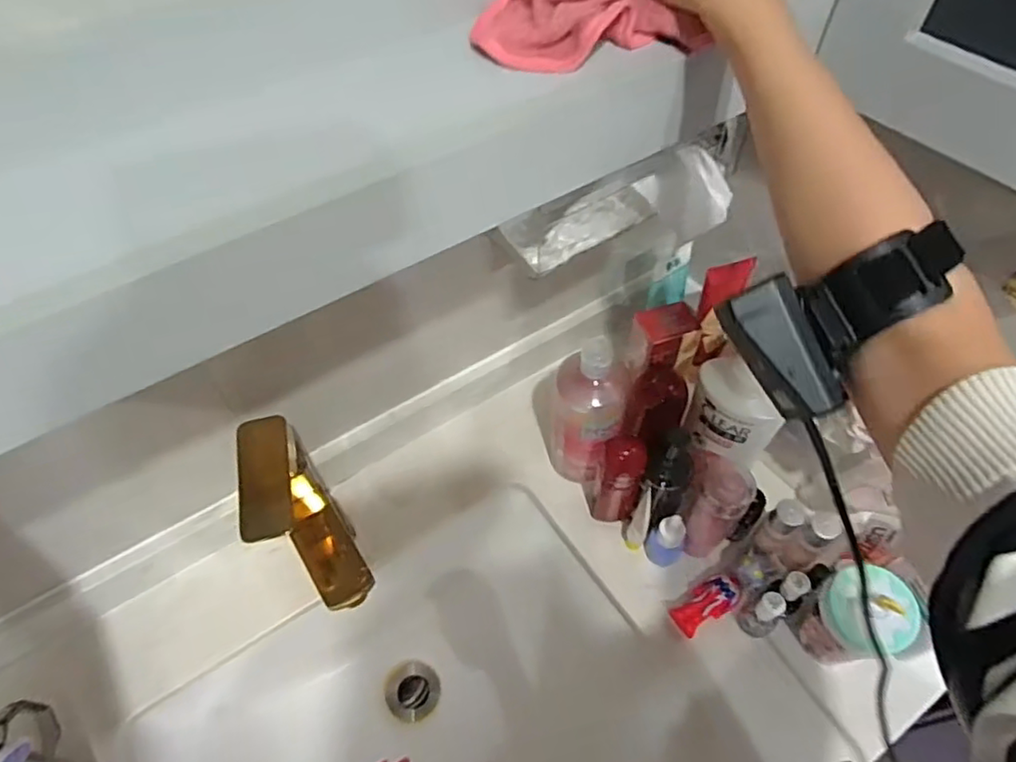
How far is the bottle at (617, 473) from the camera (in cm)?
58.8
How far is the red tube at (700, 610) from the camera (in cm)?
57.7
